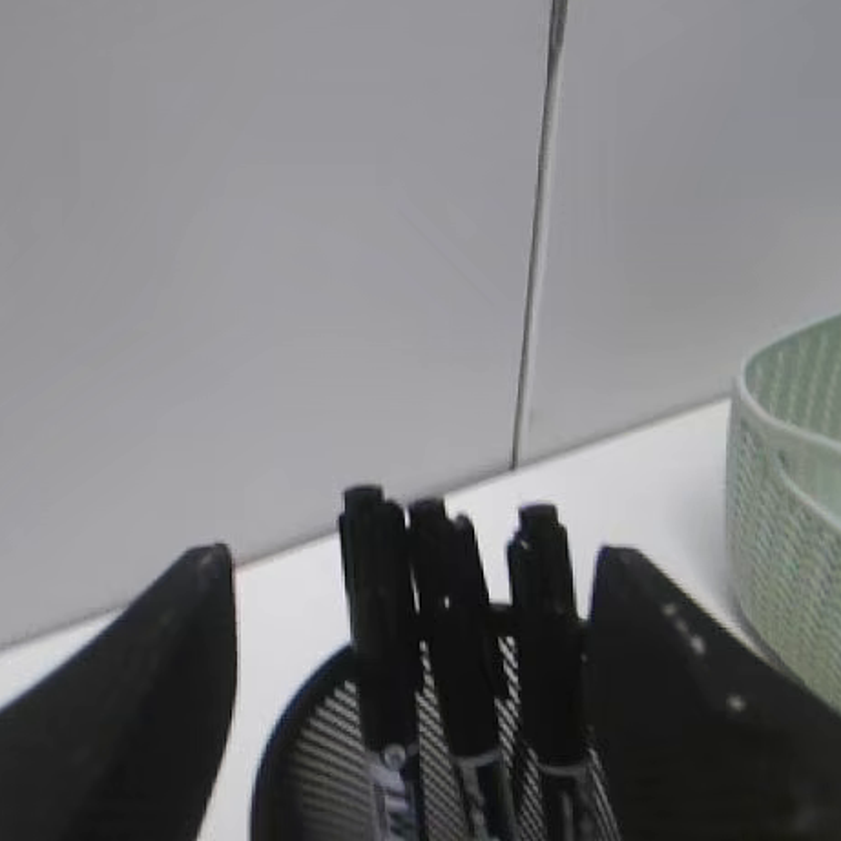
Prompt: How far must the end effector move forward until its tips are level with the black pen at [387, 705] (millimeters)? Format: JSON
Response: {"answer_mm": 24}

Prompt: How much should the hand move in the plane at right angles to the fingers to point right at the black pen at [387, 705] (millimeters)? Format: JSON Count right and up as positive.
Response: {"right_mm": -3, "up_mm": -38}

